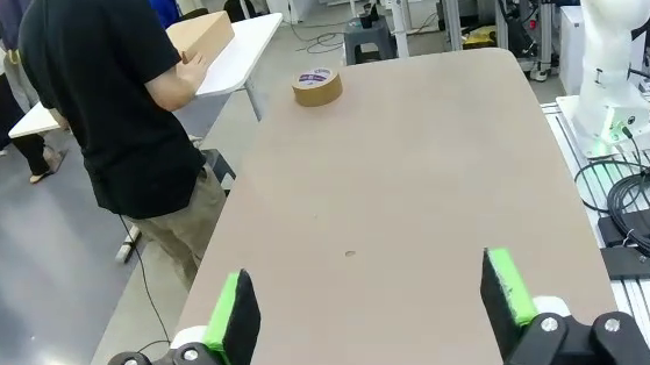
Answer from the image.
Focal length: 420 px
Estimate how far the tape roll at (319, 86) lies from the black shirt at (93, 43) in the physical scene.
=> The tape roll at (319, 86) lies at a distance from the black shirt at (93, 43) of about 47.4cm.
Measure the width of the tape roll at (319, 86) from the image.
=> The estimated width of the tape roll at (319, 86) is 10.5cm.
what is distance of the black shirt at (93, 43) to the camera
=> Relative to the camera, the black shirt at (93, 43) sits at a depth of 70.5cm.
